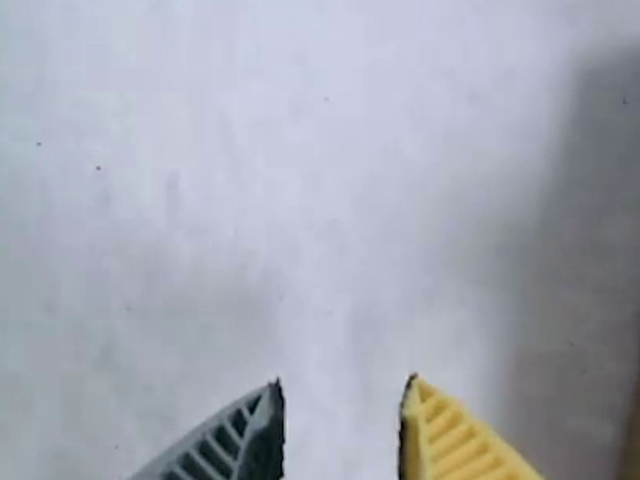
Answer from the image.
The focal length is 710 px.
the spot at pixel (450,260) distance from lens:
7.1 in.
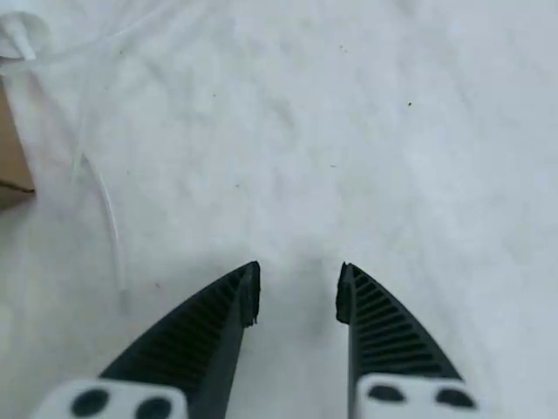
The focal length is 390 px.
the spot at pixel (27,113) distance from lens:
7.6 in.
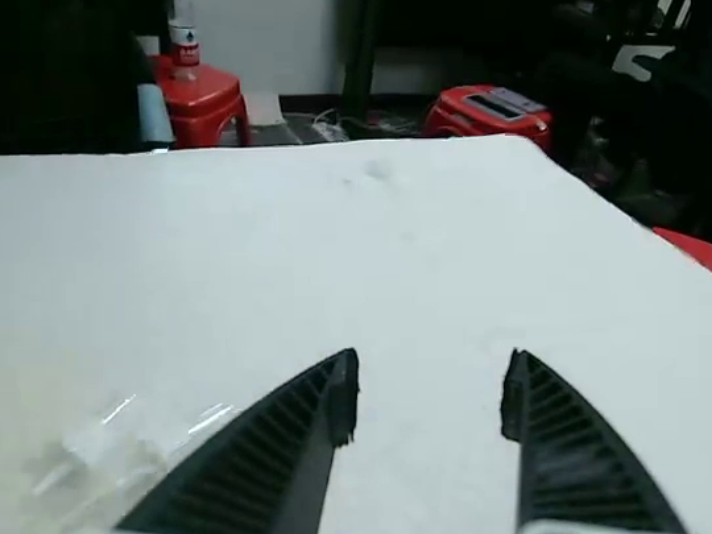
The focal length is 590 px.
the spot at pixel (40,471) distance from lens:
10.4 in.
